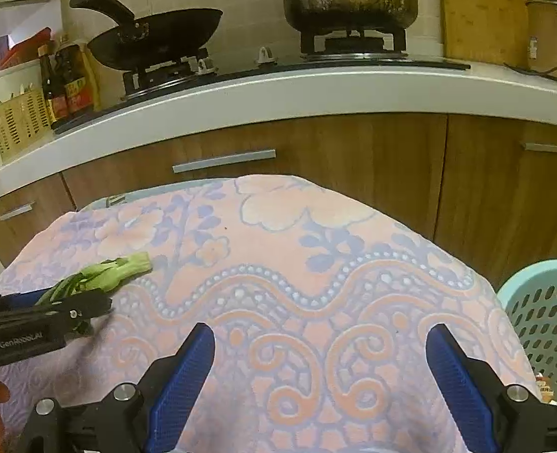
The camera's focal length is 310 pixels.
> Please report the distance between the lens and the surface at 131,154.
40.5 centimetres
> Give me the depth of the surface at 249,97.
34.9 centimetres
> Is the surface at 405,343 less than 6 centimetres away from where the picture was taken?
No
